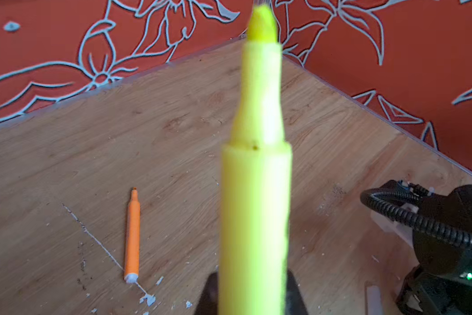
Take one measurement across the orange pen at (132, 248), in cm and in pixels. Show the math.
Real span: about 11.8 cm
Edge pixels: (131, 283), (134, 188)
Apparent span = sqrt((134 - 131)^2 + (283 - 188)^2) = 95 px
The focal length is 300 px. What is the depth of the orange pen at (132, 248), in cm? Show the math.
Depth = focal length * real span / apparent span = 300 * 11.8 / 95 = 37.3 cm
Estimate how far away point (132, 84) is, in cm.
61.2
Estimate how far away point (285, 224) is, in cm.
6.2
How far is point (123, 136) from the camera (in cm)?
50.9
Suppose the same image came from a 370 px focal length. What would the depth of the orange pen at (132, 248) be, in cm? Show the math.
Depth = focal length * real span / apparent span = 370 * 11.8 / 95 = 46.0 cm
